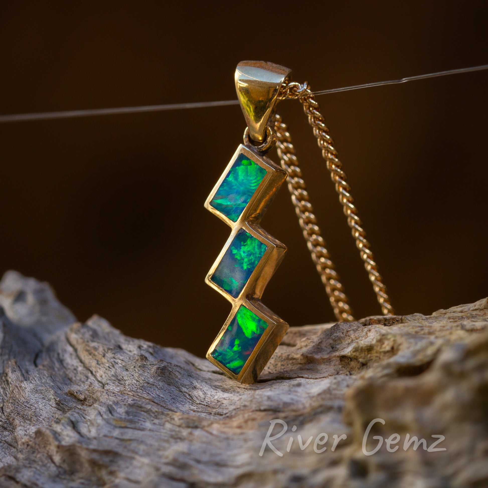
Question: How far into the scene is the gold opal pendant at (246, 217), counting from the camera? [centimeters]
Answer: approx. 6.5 centimeters

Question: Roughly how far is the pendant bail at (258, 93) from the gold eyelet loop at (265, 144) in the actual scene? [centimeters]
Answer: approx. 0.5 centimeters

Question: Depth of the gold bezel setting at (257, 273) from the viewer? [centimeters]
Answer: approx. 6.4 centimeters

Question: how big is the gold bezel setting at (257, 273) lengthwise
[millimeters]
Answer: approx. 20 millimeters

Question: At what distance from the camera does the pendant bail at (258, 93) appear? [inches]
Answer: approx. 2.6 inches

